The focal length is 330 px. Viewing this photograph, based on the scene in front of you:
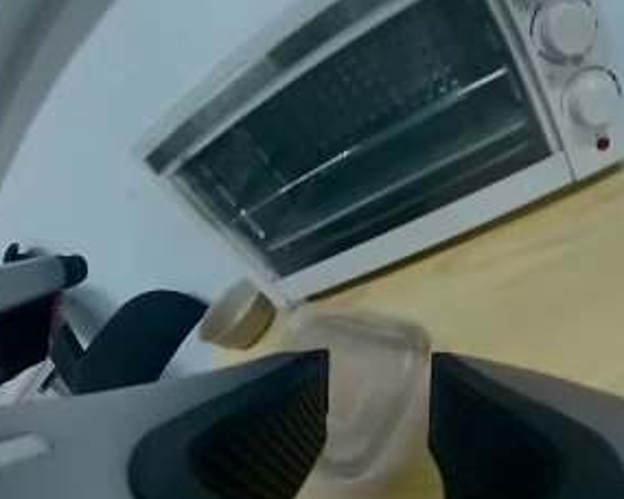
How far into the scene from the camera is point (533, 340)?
196 millimetres

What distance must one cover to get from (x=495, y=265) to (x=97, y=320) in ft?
5.128

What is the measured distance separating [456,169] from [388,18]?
14.3 centimetres

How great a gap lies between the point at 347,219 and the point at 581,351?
23.3 centimetres

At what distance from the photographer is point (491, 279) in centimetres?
26.0

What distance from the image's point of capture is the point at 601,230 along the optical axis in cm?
20.6

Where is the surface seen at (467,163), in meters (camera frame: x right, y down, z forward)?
(0.136, -0.075, 0.262)

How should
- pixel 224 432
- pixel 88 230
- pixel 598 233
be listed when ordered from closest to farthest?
pixel 224 432, pixel 598 233, pixel 88 230

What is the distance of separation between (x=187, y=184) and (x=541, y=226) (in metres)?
0.348

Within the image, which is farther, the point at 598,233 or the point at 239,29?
the point at 239,29

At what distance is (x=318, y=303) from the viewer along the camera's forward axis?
0.402m

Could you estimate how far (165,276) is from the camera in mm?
988

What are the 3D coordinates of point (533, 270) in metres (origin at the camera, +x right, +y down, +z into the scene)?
(0.179, 0.022, 0.234)

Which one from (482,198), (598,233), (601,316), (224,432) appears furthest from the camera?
(482,198)

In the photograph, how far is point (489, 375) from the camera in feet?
0.250

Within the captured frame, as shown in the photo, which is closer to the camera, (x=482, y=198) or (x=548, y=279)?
(x=548, y=279)

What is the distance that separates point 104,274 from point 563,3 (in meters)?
1.338

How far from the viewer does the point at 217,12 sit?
1.736 feet

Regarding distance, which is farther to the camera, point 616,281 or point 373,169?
point 373,169

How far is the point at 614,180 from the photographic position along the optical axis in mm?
220

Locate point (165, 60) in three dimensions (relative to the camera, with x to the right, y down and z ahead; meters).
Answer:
(-0.321, -0.377, 0.615)

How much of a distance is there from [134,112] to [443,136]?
0.724m

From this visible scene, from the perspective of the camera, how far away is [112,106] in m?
0.715
